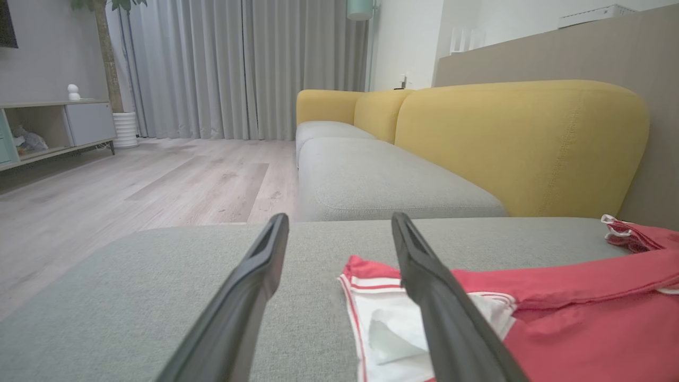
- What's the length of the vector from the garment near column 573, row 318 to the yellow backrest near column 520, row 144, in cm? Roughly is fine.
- 64 cm
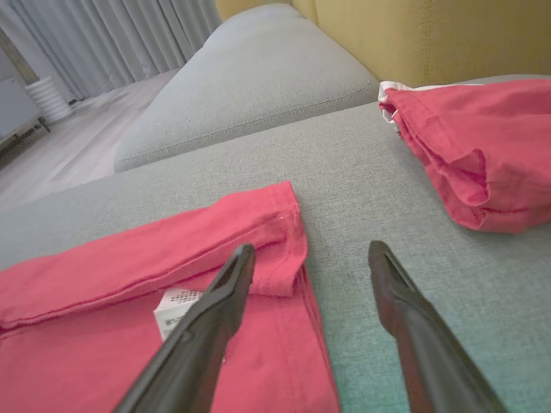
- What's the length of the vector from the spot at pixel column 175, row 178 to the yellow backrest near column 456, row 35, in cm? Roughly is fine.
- 43 cm
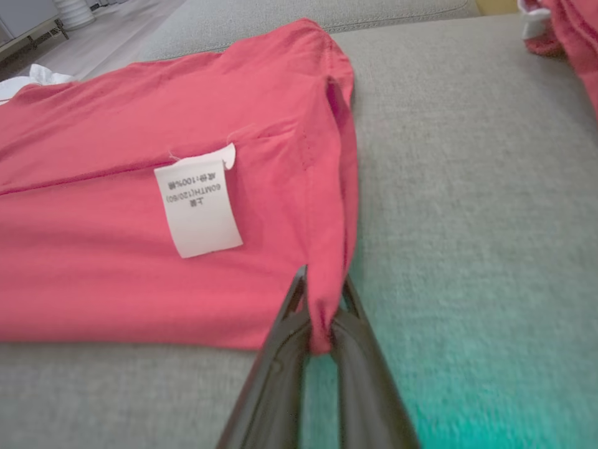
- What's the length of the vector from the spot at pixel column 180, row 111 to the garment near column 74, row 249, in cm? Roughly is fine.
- 10 cm
